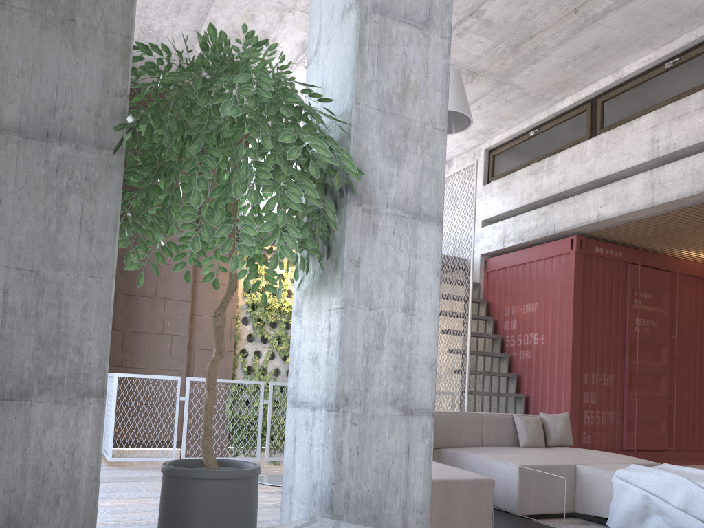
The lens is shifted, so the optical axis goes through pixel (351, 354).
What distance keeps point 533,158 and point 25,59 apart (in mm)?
8378

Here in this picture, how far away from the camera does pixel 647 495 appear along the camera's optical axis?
4263mm

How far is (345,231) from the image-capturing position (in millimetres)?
2114

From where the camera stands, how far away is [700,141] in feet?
21.3

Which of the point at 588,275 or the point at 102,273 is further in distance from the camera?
the point at 588,275

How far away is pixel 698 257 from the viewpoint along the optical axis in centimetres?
919

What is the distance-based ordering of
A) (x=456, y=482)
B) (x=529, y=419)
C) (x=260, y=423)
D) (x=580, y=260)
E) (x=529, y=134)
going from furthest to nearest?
(x=529, y=134) → (x=580, y=260) → (x=260, y=423) → (x=529, y=419) → (x=456, y=482)

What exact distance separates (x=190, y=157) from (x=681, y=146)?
6.62m

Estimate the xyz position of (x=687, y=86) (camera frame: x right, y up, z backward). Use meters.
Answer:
(3.77, 3.02, -6.79)

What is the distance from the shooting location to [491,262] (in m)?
9.64

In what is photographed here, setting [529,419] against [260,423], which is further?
[260,423]

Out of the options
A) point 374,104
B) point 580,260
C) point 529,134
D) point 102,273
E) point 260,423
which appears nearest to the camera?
point 102,273

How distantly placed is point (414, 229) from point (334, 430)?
0.80m

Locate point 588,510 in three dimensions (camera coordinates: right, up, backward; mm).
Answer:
(1899, -1248, -4833)

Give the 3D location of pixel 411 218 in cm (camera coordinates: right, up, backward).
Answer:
(22, 50, -223)

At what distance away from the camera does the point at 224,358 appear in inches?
357

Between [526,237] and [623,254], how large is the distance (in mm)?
1338

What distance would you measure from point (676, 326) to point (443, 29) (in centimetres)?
810

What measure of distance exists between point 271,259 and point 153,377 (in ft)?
16.8

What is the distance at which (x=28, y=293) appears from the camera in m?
1.66

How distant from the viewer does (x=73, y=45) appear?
5.69 feet

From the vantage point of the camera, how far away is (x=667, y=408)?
28.9 ft

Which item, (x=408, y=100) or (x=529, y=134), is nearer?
(x=408, y=100)
